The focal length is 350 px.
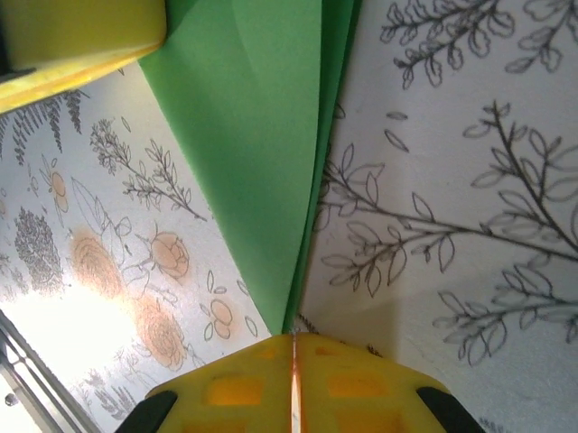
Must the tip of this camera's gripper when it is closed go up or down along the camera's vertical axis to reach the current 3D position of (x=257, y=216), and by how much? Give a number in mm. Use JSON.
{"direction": "up", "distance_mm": 36}

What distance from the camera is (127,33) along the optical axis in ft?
0.250

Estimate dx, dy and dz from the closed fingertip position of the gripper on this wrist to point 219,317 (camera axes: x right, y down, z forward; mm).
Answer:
(-24, -4, 17)

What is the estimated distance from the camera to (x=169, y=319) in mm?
127

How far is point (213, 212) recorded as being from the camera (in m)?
0.097

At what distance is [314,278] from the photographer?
0.085 metres

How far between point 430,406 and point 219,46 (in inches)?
3.27

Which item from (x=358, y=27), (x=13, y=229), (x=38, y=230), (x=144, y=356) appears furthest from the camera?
(x=13, y=229)

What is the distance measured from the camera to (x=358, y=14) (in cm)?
6.4

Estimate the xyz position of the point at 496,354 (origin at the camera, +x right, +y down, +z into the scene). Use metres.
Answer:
(0.038, 0.026, 0.065)

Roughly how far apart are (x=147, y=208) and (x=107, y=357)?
0.317 ft

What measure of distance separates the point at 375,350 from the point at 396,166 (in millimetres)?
43

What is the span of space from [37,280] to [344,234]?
199 millimetres

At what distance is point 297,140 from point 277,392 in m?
0.050

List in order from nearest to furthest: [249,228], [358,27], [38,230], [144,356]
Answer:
[358,27] → [249,228] → [144,356] → [38,230]

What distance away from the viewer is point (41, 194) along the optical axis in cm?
16.2

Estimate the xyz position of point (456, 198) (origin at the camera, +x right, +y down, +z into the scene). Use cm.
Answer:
(2.9, -0.3, 6.2)

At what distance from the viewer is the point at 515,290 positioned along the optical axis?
0.061m

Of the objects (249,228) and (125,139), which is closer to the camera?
(249,228)

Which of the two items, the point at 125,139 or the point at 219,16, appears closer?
the point at 219,16

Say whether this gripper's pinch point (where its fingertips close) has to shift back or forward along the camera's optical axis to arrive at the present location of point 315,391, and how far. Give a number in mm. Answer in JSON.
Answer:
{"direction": "back", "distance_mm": 31}

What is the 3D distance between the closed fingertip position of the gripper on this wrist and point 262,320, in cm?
1.3

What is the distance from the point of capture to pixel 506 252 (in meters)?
0.060

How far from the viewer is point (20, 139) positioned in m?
0.160

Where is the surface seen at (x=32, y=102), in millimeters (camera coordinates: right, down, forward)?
(-63, -28, 84)

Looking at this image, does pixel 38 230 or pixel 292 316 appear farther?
pixel 38 230

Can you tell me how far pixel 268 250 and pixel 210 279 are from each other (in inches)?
1.13
